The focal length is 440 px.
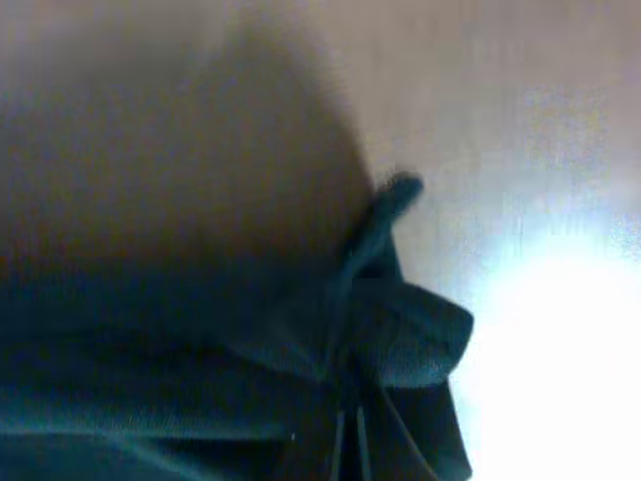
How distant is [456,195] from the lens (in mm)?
205

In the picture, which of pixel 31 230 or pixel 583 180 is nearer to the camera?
pixel 583 180

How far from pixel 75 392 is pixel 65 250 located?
2.96 inches

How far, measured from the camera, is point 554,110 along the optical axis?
0.190 metres

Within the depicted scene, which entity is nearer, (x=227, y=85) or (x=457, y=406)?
(x=227, y=85)

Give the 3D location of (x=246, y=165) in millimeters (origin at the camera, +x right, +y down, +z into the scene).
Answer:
(-35, -36, 215)

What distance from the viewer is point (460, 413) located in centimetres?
23.5

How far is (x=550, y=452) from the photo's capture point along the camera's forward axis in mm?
234

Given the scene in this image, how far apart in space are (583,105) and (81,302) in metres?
0.273

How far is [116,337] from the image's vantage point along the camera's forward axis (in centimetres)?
24.6

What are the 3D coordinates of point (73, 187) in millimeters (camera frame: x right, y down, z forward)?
(-126, -27, 229)

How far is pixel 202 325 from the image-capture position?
240 mm

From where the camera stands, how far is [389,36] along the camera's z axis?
0.191 m

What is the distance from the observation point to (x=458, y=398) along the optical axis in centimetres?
23.3

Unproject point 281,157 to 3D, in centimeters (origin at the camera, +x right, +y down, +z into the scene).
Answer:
(-1.8, -4.0, 21.2)

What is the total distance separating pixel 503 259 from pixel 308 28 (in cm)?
14.3

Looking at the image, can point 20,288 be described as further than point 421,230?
Yes

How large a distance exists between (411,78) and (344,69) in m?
0.031

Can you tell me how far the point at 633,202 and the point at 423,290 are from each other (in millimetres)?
107

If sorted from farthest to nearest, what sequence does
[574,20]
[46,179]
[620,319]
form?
[46,179] > [620,319] > [574,20]

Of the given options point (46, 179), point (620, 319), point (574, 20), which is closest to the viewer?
point (574, 20)

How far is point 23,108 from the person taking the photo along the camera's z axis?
0.222m

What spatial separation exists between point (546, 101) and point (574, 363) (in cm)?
13.5
